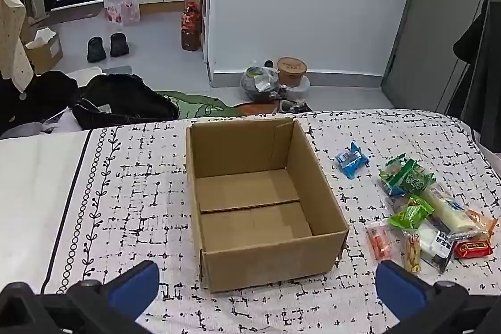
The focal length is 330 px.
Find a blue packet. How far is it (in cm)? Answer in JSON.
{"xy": [352, 159], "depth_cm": 52.7}
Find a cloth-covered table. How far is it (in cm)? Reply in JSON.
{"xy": [138, 225], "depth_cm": 42.5}
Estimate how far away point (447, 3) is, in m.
1.113
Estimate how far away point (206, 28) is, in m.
1.498
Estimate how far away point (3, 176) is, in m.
0.449
